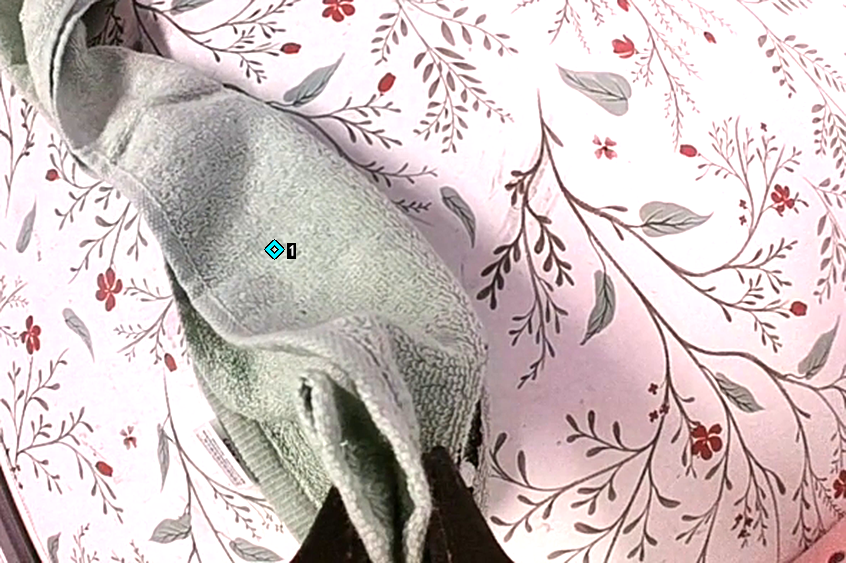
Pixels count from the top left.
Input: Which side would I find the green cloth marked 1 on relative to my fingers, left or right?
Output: left
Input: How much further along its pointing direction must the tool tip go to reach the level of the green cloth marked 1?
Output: 76 millimeters
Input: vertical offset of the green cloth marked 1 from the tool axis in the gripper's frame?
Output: up: 10 millimeters
